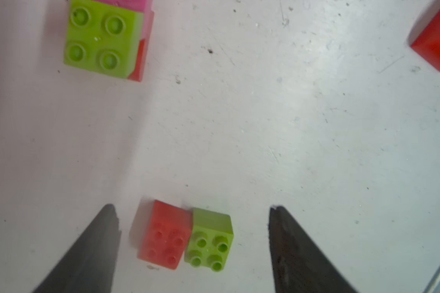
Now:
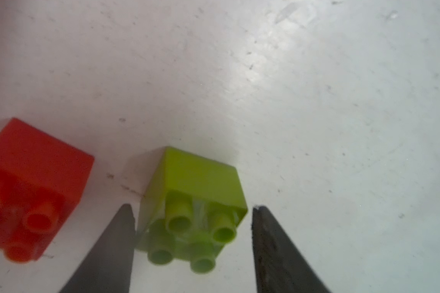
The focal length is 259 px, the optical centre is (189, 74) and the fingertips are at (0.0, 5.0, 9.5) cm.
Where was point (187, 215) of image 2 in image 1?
[204, 239]
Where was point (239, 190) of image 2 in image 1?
[230, 227]
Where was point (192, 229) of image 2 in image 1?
[208, 245]
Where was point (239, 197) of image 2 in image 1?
[230, 230]
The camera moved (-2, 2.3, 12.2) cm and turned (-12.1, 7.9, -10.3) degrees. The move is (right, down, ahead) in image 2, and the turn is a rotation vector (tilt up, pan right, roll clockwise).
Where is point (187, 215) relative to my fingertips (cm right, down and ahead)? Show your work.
Same point in image 1: (204, 239)
Lens distortion: small, but non-square pixels can throw off triangulation
Estimated depth ≈ 8.1 cm
Right of the camera ≈ -0.1 cm
Down from the camera ≈ 4.1 cm
From the fingertips = (right, down, depth) − fingertips = (-0.1, 4.1, 8.1) − (0.0, 5.0, 9.5) = (-0.1, -0.9, -1.4) cm
Between the fingers? maybe
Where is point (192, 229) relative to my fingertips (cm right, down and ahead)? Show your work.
Same point in image 1: (208, 245)
Lens distortion: small, but non-square pixels can throw off triangulation
Estimated depth ≈ 8.7 cm
Right of the camera ≈ 0.1 cm
Down from the camera ≈ 4.9 cm
From the fingertips = (right, down, depth) − fingertips = (0.1, 4.9, 8.7) − (0.0, 5.0, 9.5) = (0.1, -0.1, -0.8) cm
Between the fingers? yes
